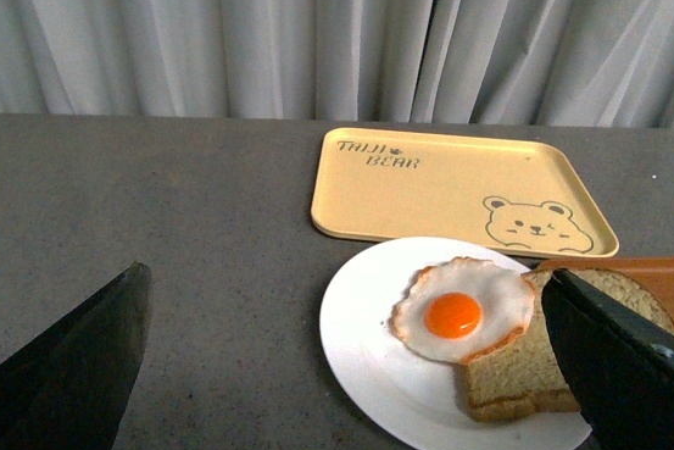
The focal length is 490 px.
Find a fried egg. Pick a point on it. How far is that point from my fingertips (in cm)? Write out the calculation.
Where the fingertips would meet: at (343, 281), depth ≈ 10.2 cm
Fried egg: at (464, 306), depth ≈ 35.8 cm
Forward = object depth - fingertip depth = 35.8 - 10.2 = 25.6 cm
Right of the fingertips ≈ 11.2 cm
Down from the fingertips ≈ 7.3 cm
Straight-line distance = √(forward² + right² + down²) = √(25.6² + 11.2² + 7.3²) = 28.9 cm
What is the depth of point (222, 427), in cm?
32.0
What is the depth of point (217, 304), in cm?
41.4
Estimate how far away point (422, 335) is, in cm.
36.9
